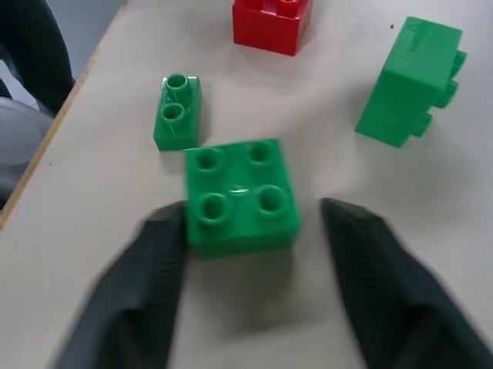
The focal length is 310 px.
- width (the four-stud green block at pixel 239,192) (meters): 0.03
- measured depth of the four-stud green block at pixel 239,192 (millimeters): 88
